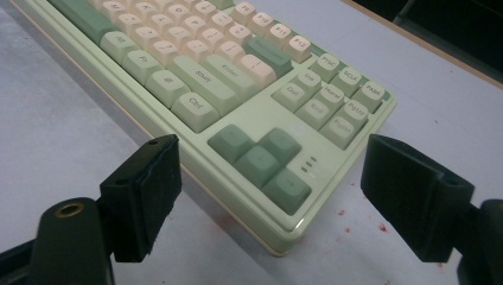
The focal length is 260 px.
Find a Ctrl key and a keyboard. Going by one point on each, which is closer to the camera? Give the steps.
Ctrl key: pixel (192, 109), depth ≈ 14.0 cm
Keyboard: pixel (224, 80), depth ≈ 16.4 cm
Comparison: 14.0 < 16.4
Closer to the camera: Ctrl key
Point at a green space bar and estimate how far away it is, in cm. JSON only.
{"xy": [89, 24], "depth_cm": 16.6}
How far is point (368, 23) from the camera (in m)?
0.364
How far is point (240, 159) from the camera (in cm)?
13.1
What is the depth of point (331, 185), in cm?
13.8
